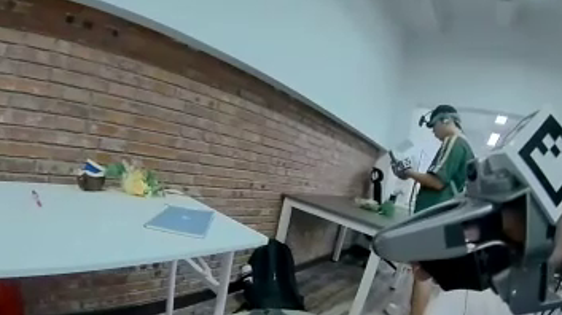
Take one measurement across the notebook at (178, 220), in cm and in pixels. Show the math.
True size: about 15.3 cm
Edges: (154, 218), (209, 224)
Size in pixels = sqrt((209 - 154)^2 + (224 - 218)^2) = 55 px
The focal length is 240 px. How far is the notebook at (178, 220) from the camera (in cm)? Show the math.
Depth = focal length * true size / size in pixels = 240 * 15.3 / 55 = 66.8 cm
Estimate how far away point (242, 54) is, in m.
1.121
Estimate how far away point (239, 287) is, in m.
1.661
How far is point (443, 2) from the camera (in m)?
2.036
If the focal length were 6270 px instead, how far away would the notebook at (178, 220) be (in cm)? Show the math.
Depth = focal length * true size / size in pixels = 6270 * 15.3 / 55 = 1744.2 cm
